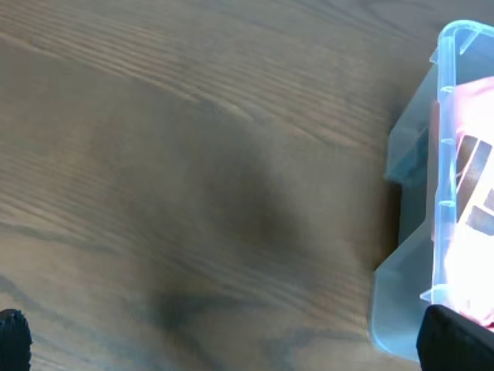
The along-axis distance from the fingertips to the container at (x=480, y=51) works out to 32.0 centimetres.
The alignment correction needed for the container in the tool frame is 24.5 centimetres to the right and 1.7 centimetres up.
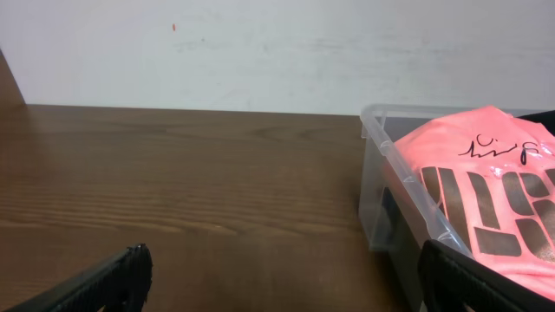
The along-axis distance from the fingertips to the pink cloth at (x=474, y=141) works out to 11.6 centimetres.
